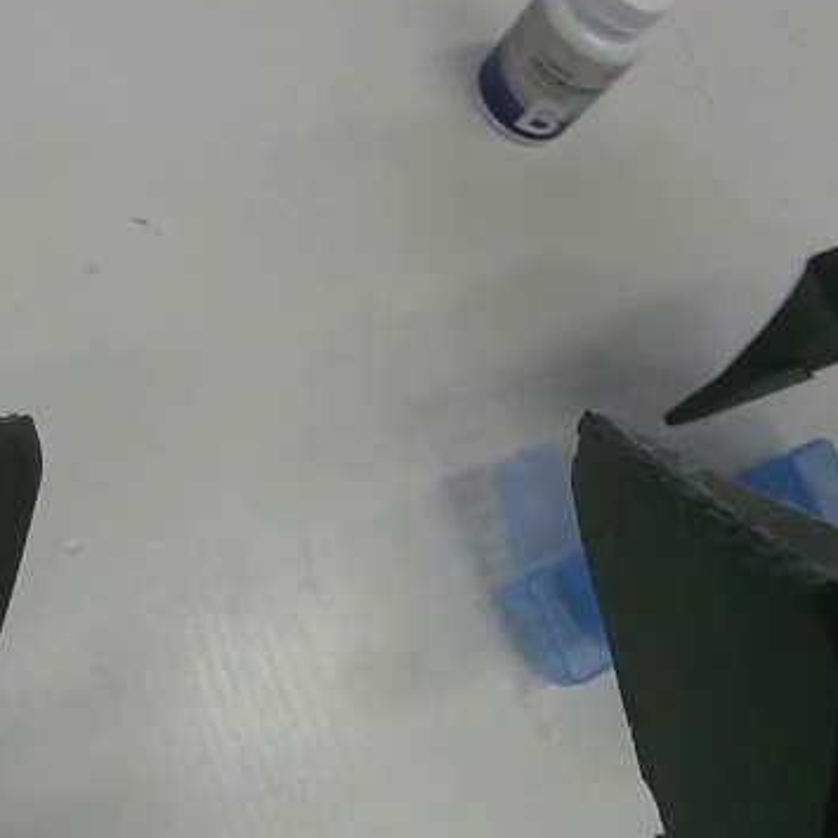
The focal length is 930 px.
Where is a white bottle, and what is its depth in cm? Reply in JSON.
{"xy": [577, 34], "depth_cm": 36.9}
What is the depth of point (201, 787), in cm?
27.6
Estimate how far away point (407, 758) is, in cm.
29.9
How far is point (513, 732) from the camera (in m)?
0.314
